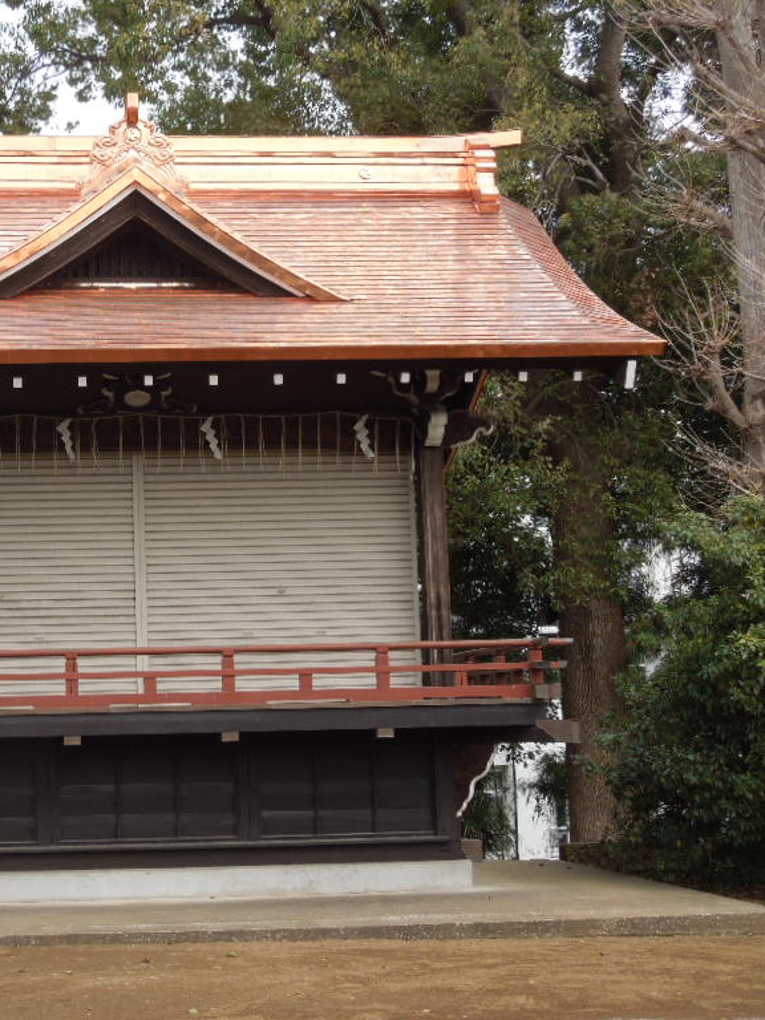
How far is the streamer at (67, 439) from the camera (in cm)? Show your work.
Edges: (67, 418), (72, 461)
Real size ≈ 36.9 cm
Size in the image = √((72 - 67)² + (461 - 418)²) = 43 px
Focal length ≈ 1690 px
Distance from the camera = focal length · real size / size in the image = 1690 · 36.9 / 43 = 1450.3 cm
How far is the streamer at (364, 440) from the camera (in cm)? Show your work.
Edges: (361, 415), (370, 460)
Real size ≈ 39.6 cm
Size in the image = √((370 - 361)² + (460 - 415)²) = 46 px
Distance from the camera = focal length · real size / size in the image = 1690 · 39.6 / 46 = 1454.9 cm
